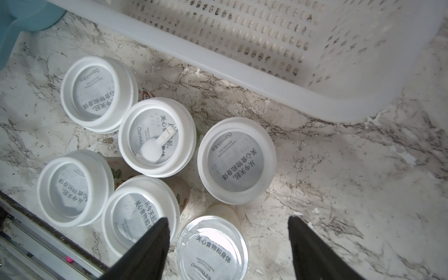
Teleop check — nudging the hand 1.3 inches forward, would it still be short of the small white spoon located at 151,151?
yep
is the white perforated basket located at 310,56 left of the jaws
nope
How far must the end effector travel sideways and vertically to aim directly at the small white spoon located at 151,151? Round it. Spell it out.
left three inches and up one inch
